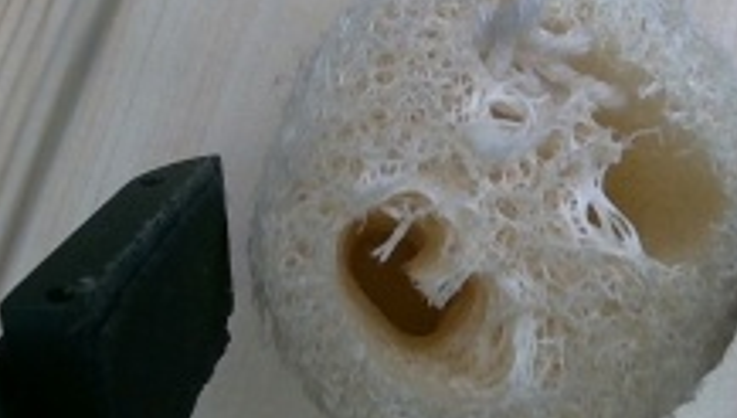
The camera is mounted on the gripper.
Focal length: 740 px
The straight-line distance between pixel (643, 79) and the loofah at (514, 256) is 2.4 cm.
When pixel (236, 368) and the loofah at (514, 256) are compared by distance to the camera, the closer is the loofah at (514, 256).
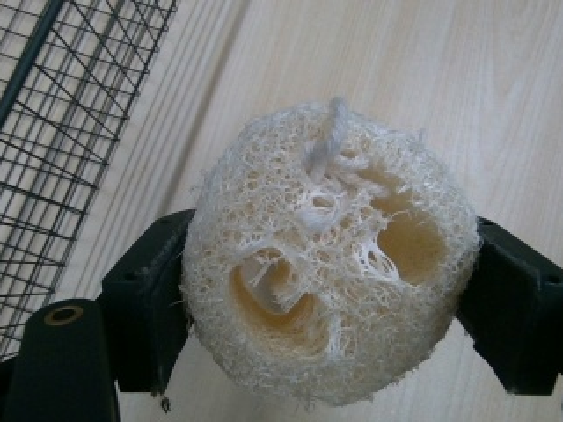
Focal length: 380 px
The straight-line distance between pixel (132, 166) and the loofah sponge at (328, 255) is 15.1 cm.
